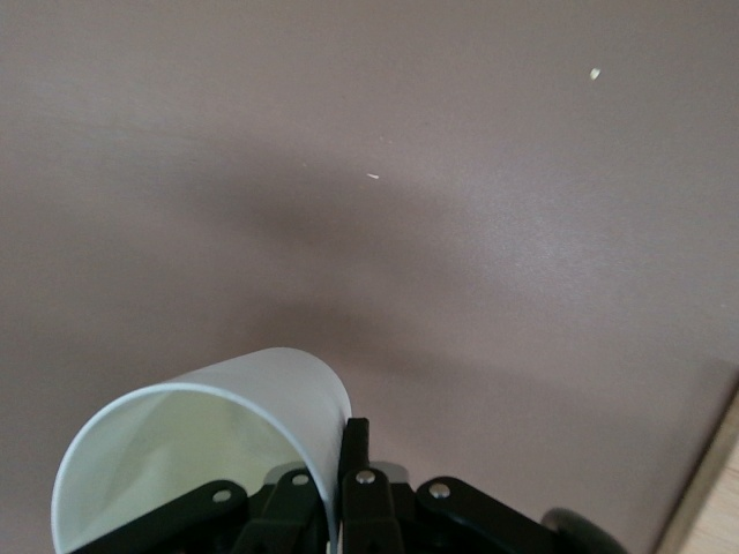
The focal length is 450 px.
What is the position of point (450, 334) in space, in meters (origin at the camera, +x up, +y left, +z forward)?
(-0.031, -0.044, 0.250)

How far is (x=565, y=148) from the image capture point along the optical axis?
23.4 centimetres

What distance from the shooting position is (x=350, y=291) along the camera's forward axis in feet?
0.830

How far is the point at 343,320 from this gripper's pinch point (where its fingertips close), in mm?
99

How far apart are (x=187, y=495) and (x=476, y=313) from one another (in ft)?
0.578

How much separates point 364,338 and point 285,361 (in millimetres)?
67

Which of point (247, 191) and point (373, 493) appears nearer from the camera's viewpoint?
point (373, 493)

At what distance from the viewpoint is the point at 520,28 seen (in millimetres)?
229

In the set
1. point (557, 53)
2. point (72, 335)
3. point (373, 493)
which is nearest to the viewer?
point (373, 493)

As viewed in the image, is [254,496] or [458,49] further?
[458,49]

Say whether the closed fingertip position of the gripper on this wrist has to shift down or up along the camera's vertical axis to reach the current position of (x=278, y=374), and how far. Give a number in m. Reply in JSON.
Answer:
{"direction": "up", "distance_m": 0.027}

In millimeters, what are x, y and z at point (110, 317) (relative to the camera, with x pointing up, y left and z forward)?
(-24, 159, 269)

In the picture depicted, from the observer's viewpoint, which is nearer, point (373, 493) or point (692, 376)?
point (373, 493)

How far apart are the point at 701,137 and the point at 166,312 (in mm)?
308

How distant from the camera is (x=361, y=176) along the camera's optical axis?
0.245 meters

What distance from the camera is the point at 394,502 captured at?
0.112m

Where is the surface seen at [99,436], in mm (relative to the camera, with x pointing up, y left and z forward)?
(-44, 76, 123)

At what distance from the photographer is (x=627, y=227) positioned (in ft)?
0.771

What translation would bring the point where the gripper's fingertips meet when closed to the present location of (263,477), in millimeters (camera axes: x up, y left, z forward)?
(-25, 36, 26)

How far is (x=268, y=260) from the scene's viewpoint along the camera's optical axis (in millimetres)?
256

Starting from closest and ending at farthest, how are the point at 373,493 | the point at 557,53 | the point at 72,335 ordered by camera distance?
1. the point at 373,493
2. the point at 557,53
3. the point at 72,335

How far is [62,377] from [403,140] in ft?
0.831

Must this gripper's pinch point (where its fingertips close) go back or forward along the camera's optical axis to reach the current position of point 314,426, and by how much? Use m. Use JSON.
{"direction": "back", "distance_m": 0.037}

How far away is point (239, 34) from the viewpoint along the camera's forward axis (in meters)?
0.242

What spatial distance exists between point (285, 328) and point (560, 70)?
0.666ft

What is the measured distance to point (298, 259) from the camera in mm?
254

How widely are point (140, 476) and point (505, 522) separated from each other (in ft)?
0.382
